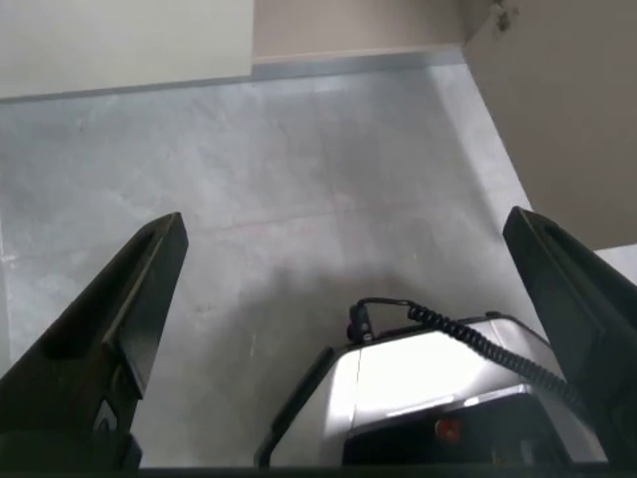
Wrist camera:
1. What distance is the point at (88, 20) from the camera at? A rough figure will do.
About 41 cm.
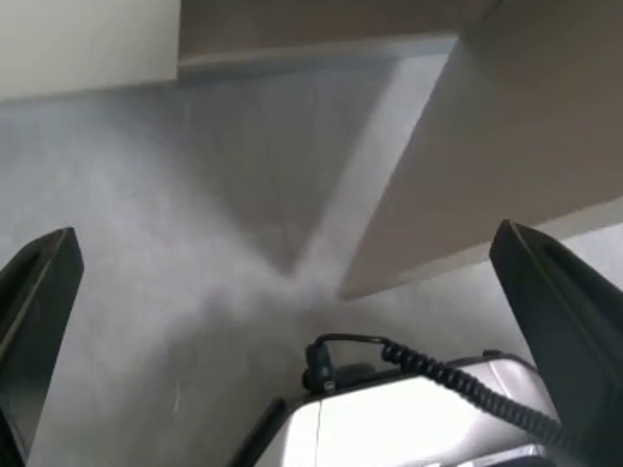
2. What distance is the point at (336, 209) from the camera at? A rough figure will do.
About 75 cm.
